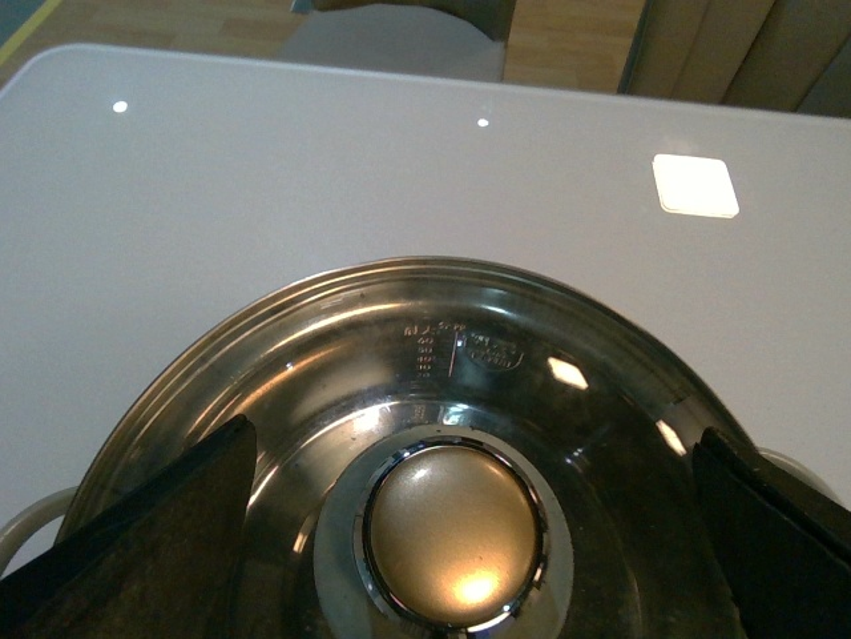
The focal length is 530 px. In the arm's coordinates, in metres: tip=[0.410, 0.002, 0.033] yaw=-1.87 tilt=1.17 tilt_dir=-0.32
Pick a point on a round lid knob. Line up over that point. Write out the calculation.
Round lid knob: pixel (452, 533)
Spot straight below the gripper: (460, 470)
Gap right in the image ~ -0.001 m
Gap up in the image ~ -0.013 m
Image right, in the arm's axes = (cos(yaw), sin(yaw)) = (cos(-1.87), sin(-1.87)) = (-0.295, -0.956)
Image up, in the arm's axes = (-sin(yaw), cos(yaw)) = (0.956, -0.295)
Move = gap right * image right + gap up * image up = -0.001 * (-0.295, -0.956) + (-0.013) * (0.956, -0.295) = (-0.012, 0.005) m
Target = tip + move = (0.410, 0.002) + (-0.012, 0.005) = (0.398, 0.007) m
Length of the move = sqrt((-0.012)**2 + 0.005**2) = 0.013 m
Lined up to begin with (within 0.02 m)? 0.013 < 0.02, so yes
